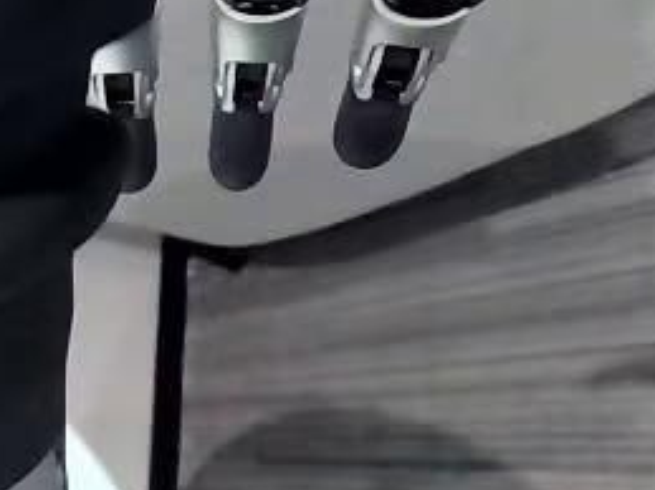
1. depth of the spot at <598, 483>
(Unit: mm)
The camera is 694 millimeters from the spot at <598, 483>.
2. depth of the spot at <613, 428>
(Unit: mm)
The camera is 701 millimeters from the spot at <613, 428>.
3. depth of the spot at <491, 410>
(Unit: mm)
The camera is 773 millimeters from the spot at <491, 410>.
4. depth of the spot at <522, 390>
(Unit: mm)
The camera is 757 millimeters from the spot at <522, 390>.
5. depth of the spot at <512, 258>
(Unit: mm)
The camera is 800 millimeters from the spot at <512, 258>.
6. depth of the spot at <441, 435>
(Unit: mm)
The camera is 797 millimeters from the spot at <441, 435>.
